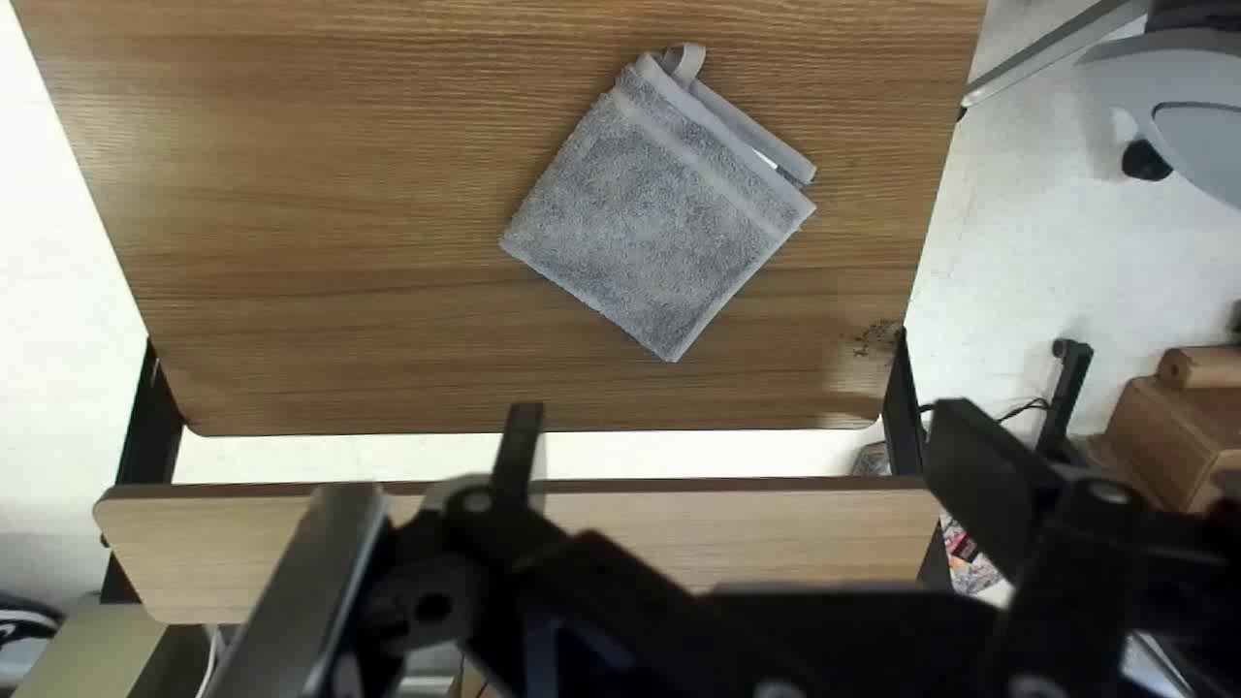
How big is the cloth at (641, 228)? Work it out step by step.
Actual size ≈ 18.5 cm
Edge pixels: (578, 300), (743, 113)
Size in the image = √((743 − 578)² + (300 − 113)²) = 249 px
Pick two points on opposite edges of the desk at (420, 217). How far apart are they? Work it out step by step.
Actual size ≈ 62.5 cm
Edge pixels: (101, 217), (928, 217)
Size in the image = 928 − 101 = 827 px
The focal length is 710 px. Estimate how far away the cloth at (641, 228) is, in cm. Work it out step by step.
Distance = focal length × actual size / size in the image = 710 × 18.5 / 249 = 52.8 cm
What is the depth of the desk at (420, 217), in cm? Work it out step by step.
Distance = focal length × actual size / size in the image = 710 × 62.5 / 827 = 53.7 cm
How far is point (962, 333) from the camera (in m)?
1.454
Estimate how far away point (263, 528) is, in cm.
53.9
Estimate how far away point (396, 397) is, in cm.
63.5
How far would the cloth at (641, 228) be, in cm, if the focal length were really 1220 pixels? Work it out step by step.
Distance = focal length × actual size / size in the image = 1220 × 18.5 / 249 = 90.6 cm
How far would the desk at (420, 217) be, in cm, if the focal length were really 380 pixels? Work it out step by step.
Distance = focal length × actual size / size in the image = 380 × 62.5 / 827 = 28.7 cm
